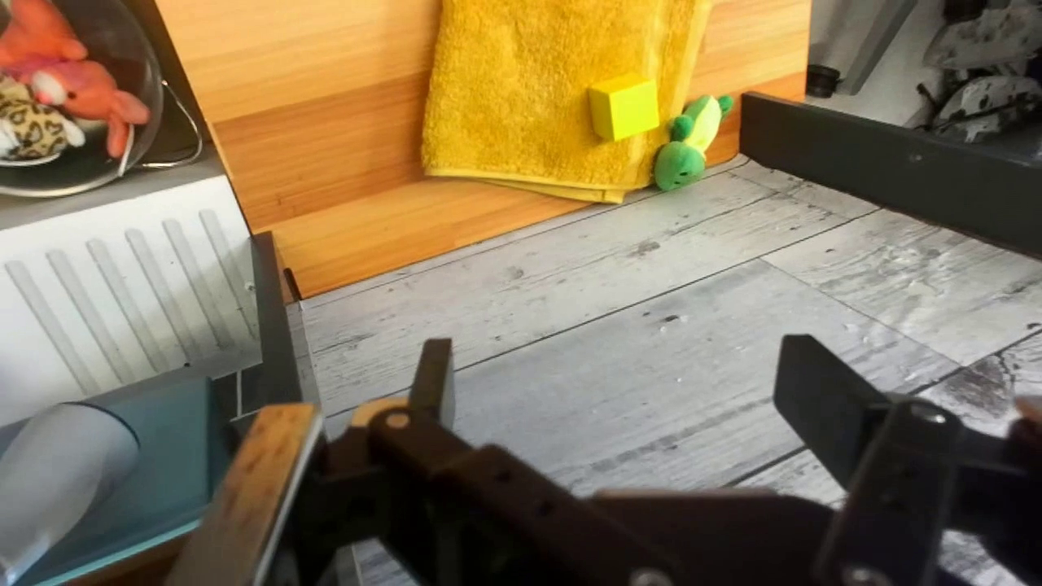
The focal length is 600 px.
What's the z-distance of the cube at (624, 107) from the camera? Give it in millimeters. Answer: 349 millimeters
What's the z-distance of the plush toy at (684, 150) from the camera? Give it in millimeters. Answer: 386 millimeters
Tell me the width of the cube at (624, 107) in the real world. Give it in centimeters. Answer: 4.1 centimeters
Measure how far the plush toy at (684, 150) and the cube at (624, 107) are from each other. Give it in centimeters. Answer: 6.0 centimeters
